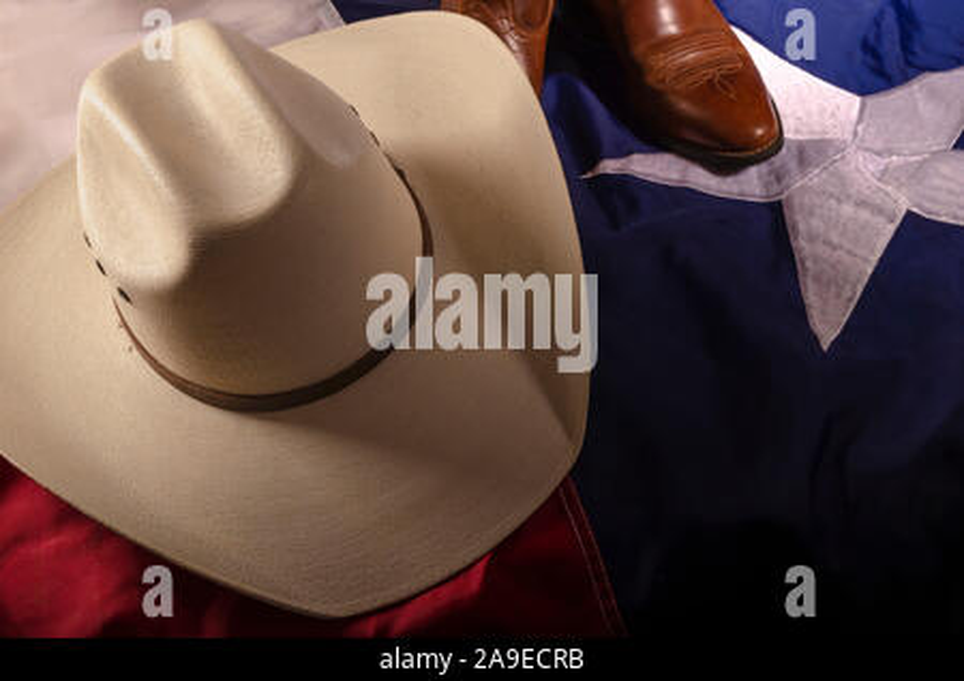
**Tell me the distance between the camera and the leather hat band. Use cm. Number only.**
64.7

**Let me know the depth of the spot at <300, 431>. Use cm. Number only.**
66.7

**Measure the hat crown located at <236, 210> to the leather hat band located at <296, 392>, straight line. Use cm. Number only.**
11.1

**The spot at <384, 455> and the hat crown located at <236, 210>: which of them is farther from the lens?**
spot at <384, 455>

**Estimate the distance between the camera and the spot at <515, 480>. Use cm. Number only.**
68.8

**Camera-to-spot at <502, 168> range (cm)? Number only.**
74.6

